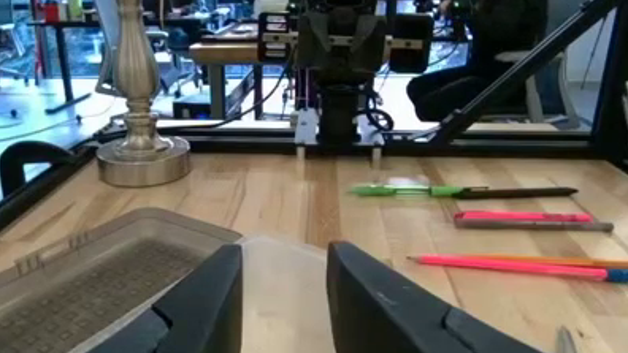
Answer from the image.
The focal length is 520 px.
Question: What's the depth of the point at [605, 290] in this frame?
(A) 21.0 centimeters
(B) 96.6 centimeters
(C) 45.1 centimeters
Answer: (C) 45.1 centimeters

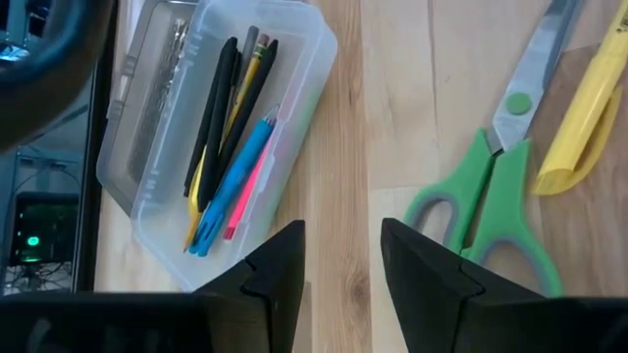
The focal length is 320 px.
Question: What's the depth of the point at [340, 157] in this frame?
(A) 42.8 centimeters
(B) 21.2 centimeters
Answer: (B) 21.2 centimeters

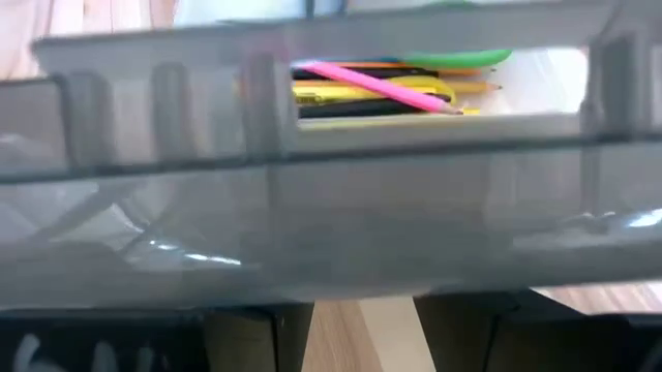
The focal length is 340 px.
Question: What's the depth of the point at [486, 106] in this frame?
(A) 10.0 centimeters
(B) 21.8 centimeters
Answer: (B) 21.8 centimeters

